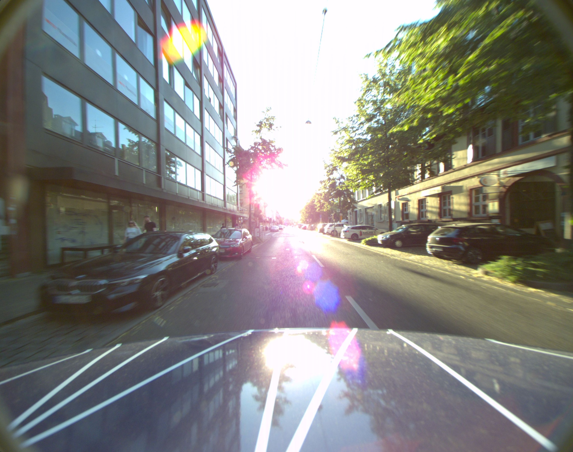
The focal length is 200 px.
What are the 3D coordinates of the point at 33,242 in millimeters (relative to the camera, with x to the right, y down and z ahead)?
(-7528, 419, 5964)

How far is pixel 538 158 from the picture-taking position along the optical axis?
32.0 ft

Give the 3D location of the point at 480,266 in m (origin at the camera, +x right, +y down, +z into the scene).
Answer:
(6.79, 1.35, 7.09)

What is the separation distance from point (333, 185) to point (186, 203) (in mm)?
21815

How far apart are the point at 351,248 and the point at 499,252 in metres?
7.59

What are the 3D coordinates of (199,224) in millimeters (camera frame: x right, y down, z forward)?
(-7473, -339, 16978)

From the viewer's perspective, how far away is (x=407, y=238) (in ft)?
40.0

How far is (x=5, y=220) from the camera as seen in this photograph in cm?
522

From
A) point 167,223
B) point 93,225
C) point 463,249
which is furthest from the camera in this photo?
point 167,223

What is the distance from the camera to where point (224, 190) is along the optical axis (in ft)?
78.2

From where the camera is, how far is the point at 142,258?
194 inches

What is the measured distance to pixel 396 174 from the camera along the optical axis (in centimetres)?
1170

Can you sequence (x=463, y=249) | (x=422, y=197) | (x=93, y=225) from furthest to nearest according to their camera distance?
(x=422, y=197) > (x=93, y=225) > (x=463, y=249)

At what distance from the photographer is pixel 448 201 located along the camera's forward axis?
51.7 feet

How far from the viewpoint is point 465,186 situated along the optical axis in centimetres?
1391

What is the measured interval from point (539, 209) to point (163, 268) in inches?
768

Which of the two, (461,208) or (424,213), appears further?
(424,213)

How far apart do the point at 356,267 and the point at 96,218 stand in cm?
1044

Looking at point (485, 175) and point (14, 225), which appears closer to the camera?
point (14, 225)

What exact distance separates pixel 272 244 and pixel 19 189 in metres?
13.9

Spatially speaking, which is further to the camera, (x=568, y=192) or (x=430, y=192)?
(x=430, y=192)

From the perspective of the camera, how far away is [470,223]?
13.6 meters

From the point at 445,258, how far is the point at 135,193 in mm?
12537
